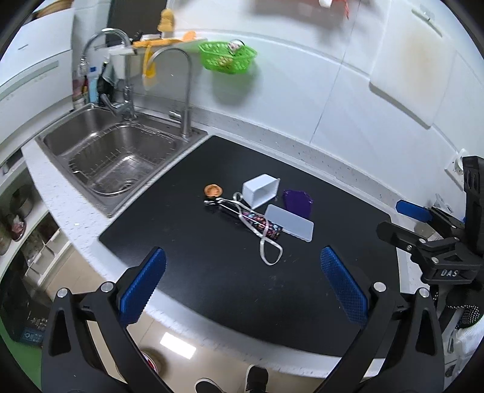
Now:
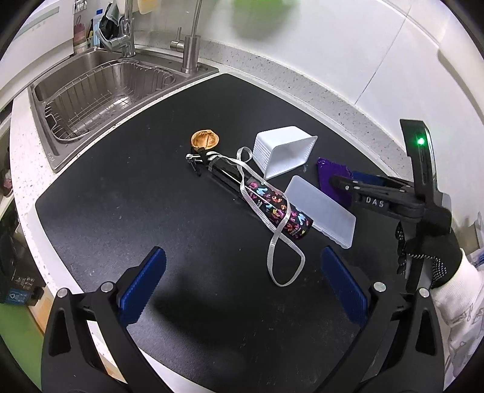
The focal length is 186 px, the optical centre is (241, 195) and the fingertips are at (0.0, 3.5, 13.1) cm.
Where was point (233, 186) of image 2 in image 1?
[234, 216]
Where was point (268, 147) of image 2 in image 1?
[251, 191]
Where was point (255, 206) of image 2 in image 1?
[249, 225]
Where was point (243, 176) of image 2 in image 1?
[240, 209]
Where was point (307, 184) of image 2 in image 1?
[277, 208]
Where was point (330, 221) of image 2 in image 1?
[295, 227]
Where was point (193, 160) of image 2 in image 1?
[208, 204]
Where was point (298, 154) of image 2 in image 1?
[270, 191]
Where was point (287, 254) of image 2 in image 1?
[271, 248]
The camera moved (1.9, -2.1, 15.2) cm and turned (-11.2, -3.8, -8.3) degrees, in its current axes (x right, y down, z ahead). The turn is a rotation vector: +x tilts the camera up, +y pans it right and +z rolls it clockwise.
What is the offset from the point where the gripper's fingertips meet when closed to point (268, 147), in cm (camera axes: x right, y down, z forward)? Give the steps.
Match in image 1: (251, 191)
Lens distortion: small
With the camera's turn undone = (251, 191) rotated by (11.2, 3.8, 8.3) degrees = (267, 156)
Disparity in y = 156 - 147 = 9 px, too small to triangulate
Depth by eye ~ 19.6 cm
Right of the camera ~ 3.0 cm
Down from the camera ~ -5.2 cm
Offset = (right, down, depth) - fingertips = (3.0, -5.2, 19.6) - (0.0, 3.5, 13.1) = (3.0, -8.7, 6.5) cm
Between the fingers? no
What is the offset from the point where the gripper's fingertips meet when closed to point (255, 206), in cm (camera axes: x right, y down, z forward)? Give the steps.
Match in image 1: (249, 225)
Lens distortion: small
With the camera's turn undone = (249, 225) rotated by (11.2, 3.8, 8.3) degrees = (259, 190)
Disparity in y = 190 - 206 = -16 px
Pixels from centre = 190 - 195 = -5 px
Depth = (focal length * move down - pixels from centre * move ahead) / disparity = (186 * (-2.1) - (-5) * 15.2) / (-16) = (-390.6 - (-76)) / (-16) = -314.6 / (-16) = 19.7 cm
Right of the camera = (x - centre x) * depth / focal length = (255 - 241) * 19.7 / 186 = 1.5 cm
Down from the camera = (y - centre y) * depth / focal length = (206 - 195) * 19.7 / 186 = 1.2 cm
Offset = (right, down, depth) - fingertips = (1.5, 1.2, 19.7) - (0.0, 3.5, 13.1) = (1.5, -2.3, 6.6) cm
Between the fingers? no
